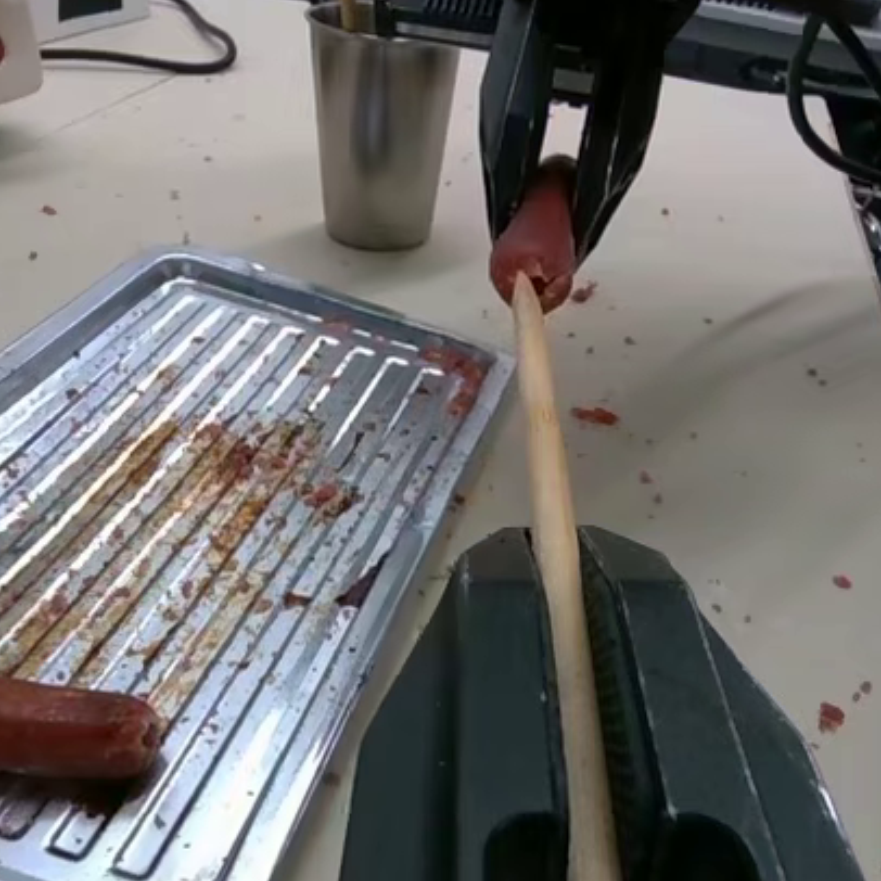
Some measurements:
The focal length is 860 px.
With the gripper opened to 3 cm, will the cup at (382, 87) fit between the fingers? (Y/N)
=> N
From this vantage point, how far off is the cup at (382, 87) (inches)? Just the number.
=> 12.7
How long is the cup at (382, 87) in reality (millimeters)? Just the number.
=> 84
